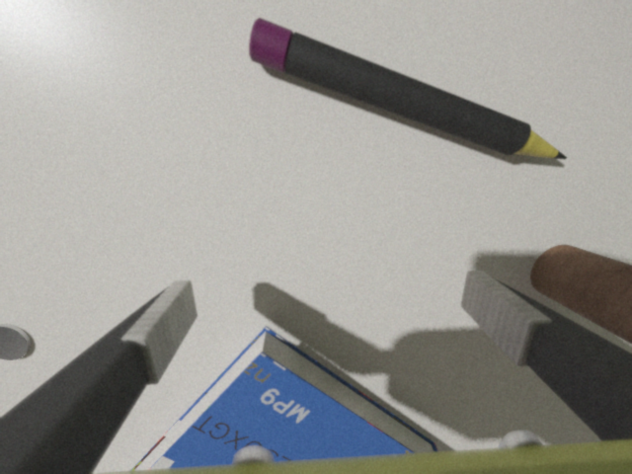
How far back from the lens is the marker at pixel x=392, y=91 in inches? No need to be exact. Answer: 4
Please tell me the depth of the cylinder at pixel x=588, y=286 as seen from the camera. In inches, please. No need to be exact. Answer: 4
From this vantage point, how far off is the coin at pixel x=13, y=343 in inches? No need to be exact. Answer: 5
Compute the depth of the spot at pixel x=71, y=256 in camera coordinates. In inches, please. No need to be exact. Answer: 5
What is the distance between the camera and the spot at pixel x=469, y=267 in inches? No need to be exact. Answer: 5
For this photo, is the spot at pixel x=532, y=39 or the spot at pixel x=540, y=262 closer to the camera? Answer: spot at pixel x=532, y=39
